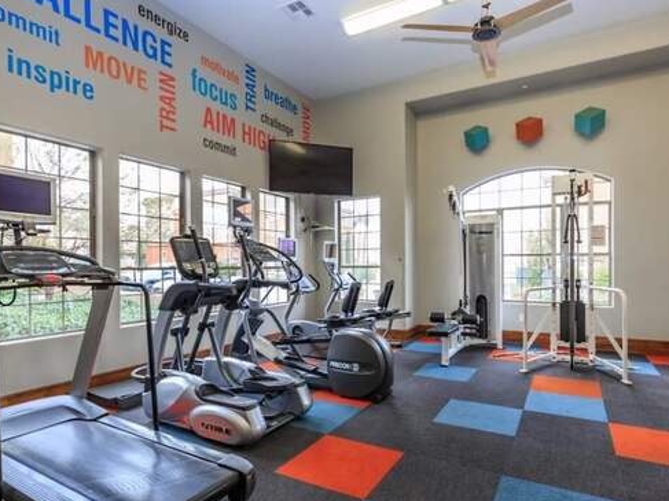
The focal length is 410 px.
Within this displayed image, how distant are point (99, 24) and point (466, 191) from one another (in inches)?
222

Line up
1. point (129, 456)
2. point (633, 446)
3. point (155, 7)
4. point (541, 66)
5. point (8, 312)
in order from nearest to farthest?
point (129, 456), point (633, 446), point (8, 312), point (155, 7), point (541, 66)

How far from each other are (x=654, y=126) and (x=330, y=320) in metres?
5.41

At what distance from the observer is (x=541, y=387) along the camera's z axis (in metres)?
4.27

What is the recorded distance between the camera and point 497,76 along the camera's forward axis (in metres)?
6.39

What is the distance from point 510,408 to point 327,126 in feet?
19.5

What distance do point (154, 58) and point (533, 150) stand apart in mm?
5626

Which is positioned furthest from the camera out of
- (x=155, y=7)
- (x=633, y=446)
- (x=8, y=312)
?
(x=155, y=7)

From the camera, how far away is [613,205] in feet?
20.0

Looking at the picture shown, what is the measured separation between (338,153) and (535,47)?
3.40 meters

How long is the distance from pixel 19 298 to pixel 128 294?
105cm

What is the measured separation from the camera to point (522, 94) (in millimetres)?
6714

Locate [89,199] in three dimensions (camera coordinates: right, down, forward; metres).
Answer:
(-2.62, -0.54, 4.51)

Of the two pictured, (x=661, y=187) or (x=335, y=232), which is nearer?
(x=661, y=187)

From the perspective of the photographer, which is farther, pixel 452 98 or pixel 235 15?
pixel 452 98

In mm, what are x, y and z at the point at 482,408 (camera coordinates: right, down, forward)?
(1363, 1450, 3685)

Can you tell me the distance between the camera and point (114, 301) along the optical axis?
4549 mm

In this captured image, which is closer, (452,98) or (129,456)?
(129,456)

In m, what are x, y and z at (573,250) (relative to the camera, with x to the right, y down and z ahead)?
(2.87, 0.00, 4.86)

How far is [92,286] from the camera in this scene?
2.62m

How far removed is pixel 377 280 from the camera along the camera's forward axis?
7427 mm

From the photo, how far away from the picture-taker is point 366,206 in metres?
7.58

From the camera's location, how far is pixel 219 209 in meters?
6.04
